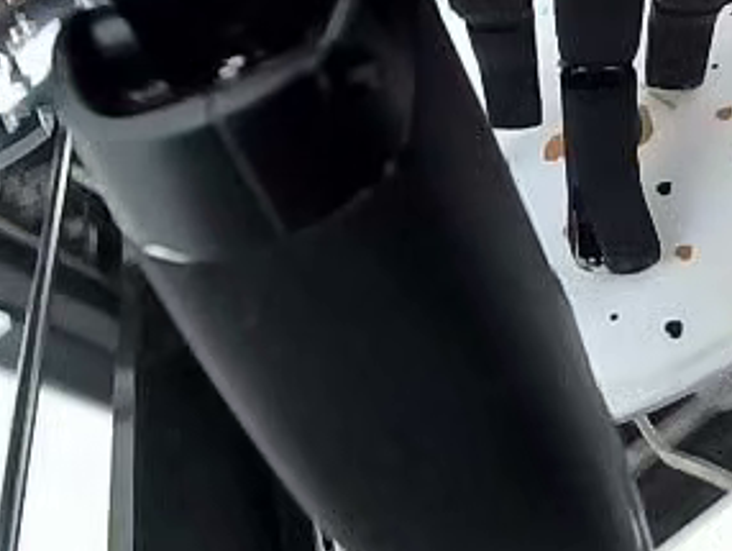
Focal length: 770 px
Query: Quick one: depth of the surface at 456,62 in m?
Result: 0.068 meters
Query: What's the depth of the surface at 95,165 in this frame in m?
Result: 0.065 meters
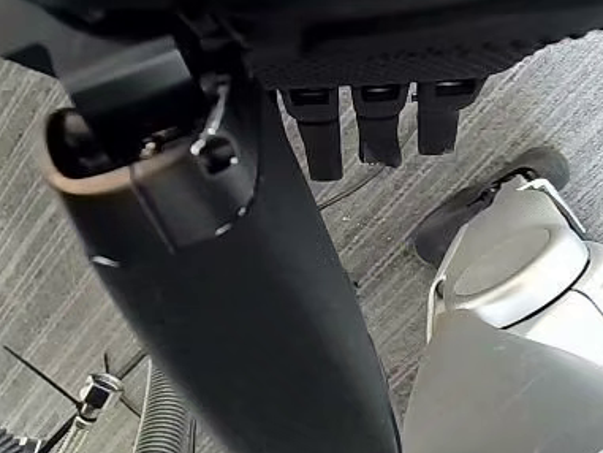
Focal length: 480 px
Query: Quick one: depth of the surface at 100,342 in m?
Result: 0.822 meters
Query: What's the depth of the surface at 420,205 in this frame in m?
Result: 0.616 meters
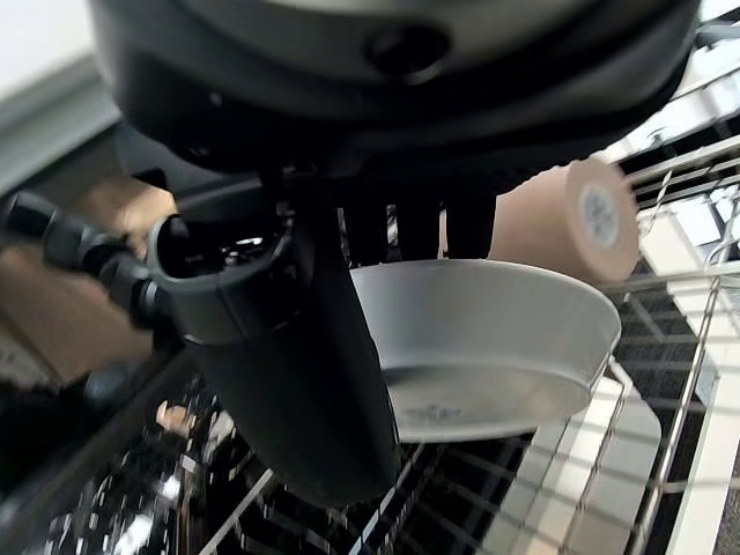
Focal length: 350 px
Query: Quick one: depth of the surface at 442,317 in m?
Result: 0.116 meters
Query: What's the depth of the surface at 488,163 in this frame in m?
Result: 0.063 meters
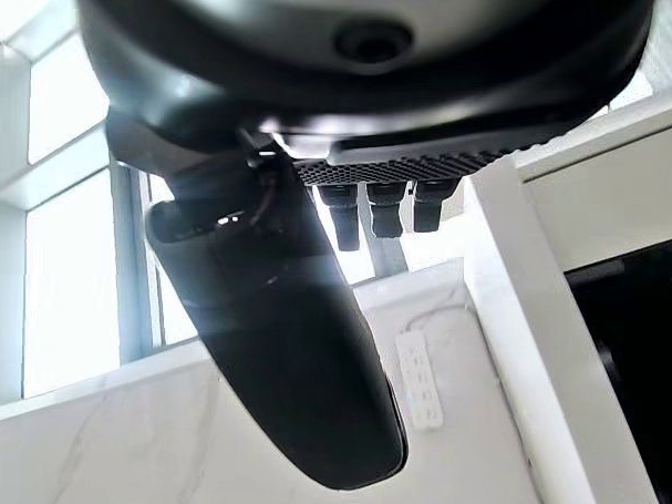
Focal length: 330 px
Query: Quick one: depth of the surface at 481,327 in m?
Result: 0.738 meters
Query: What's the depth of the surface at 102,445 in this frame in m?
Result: 1.030 meters
